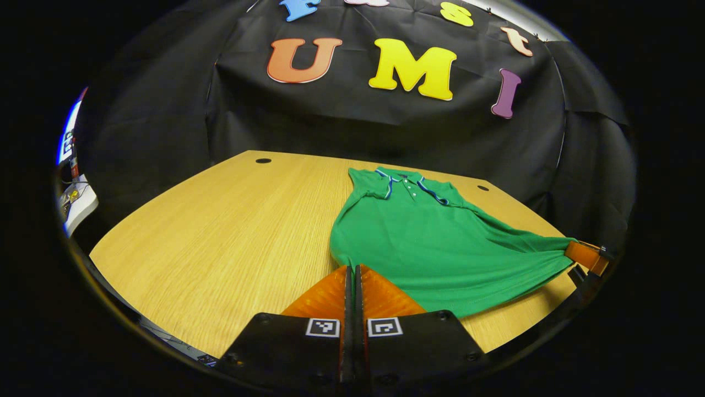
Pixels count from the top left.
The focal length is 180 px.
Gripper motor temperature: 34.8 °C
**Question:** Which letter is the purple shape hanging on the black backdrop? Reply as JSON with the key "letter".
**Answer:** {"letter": "I"}

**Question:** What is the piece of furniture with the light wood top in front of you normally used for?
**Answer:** It is normally used as a flat surface for placing things or working on.

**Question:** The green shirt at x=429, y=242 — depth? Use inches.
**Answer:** ~9.6 in.

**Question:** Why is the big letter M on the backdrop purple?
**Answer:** It isn't purple; it's yellow.

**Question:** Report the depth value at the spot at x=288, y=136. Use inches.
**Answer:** ~25.4 in.

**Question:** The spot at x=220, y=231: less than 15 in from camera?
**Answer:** Yep.

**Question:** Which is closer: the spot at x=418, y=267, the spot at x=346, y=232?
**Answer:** The spot at x=418, y=267.

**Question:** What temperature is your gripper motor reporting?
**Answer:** 34.8 °C

